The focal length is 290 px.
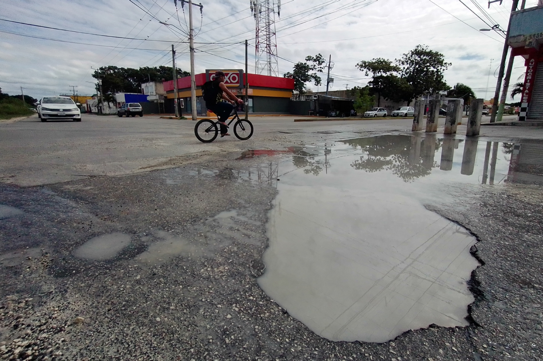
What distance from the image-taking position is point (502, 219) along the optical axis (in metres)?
2.78

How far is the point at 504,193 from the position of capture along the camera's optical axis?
11.6 ft

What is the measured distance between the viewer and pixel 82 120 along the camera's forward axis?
1931 centimetres

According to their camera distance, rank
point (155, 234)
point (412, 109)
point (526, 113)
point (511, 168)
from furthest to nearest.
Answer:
point (412, 109)
point (526, 113)
point (511, 168)
point (155, 234)

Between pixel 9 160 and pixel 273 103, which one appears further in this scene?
pixel 273 103

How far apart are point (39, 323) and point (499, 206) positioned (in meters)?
3.96

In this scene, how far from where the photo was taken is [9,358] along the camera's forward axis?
123 centimetres

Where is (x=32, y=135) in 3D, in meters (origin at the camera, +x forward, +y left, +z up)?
(8.66, 7.12, 1.34)

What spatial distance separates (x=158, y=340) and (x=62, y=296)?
2.31 feet

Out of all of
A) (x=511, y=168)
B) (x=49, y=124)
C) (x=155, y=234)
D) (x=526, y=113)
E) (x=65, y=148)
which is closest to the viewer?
(x=155, y=234)

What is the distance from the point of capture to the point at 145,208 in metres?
2.96

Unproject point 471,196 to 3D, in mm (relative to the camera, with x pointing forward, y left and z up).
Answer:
(3430, -2358, -190)

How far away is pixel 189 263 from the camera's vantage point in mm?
1988

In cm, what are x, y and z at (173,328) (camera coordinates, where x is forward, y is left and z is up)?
(143, 48, -73)

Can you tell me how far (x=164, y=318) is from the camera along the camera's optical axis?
58.8 inches

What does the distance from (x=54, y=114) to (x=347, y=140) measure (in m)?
15.6

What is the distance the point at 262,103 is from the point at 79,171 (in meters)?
37.9

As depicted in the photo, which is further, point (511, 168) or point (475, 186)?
point (511, 168)

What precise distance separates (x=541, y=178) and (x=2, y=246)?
6.28 m

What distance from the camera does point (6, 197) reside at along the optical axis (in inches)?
125

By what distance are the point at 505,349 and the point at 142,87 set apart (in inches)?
2551

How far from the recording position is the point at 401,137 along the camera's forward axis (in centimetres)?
959
